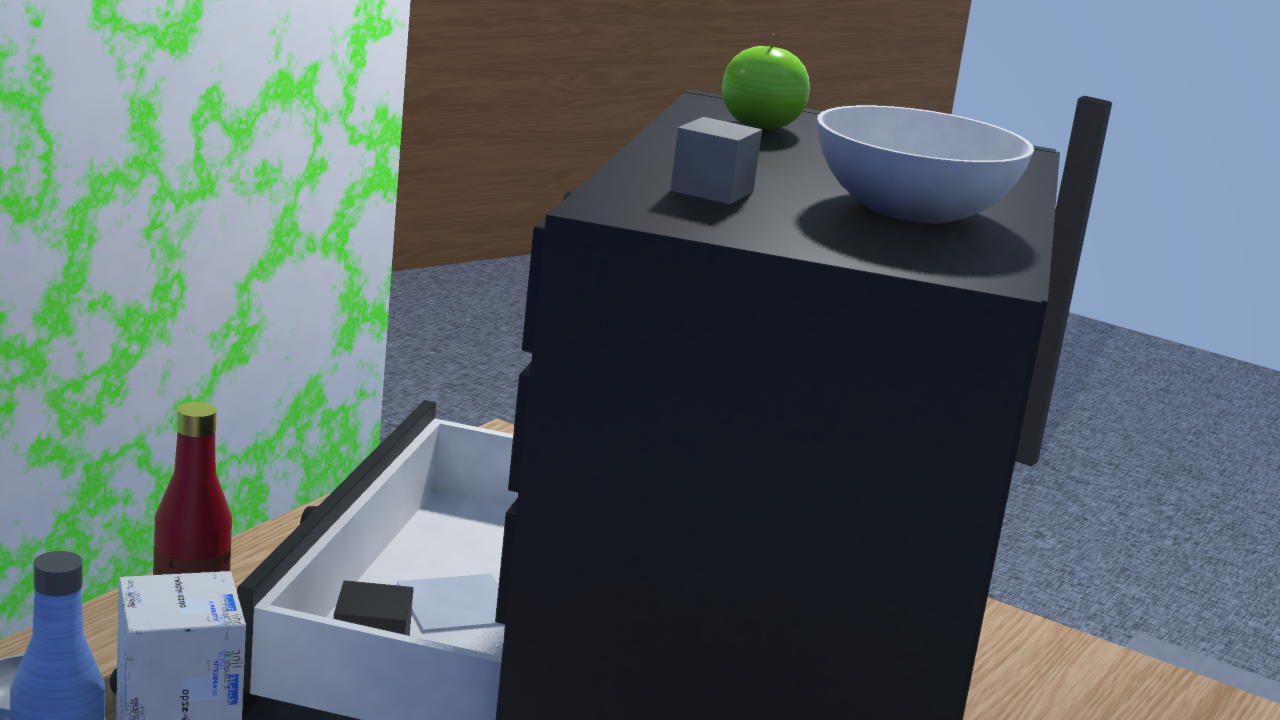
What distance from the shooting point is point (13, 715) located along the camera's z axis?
3.925 ft

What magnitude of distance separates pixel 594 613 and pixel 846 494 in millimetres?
186

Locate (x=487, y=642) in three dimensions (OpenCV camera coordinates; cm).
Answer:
(-11.5, 21.2, 138.4)

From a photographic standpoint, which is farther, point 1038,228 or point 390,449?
point 390,449

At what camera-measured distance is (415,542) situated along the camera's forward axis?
1525mm

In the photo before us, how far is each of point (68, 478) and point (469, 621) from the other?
0.569 meters

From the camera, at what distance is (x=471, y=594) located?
4.744 ft

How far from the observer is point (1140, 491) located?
14.494 ft

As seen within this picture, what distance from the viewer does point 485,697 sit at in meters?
1.243

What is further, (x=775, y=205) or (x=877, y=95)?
(x=877, y=95)

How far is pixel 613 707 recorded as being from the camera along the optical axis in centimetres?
120.0

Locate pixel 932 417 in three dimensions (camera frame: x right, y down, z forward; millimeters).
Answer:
(173, 34, 1087)

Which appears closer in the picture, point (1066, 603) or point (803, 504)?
point (803, 504)

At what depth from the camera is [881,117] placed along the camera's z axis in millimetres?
1254

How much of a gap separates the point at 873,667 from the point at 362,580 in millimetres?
476

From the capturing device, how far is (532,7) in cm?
530.7

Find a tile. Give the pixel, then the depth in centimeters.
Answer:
(454, 602), 143.1 centimeters

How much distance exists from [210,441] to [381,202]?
27.00 inches
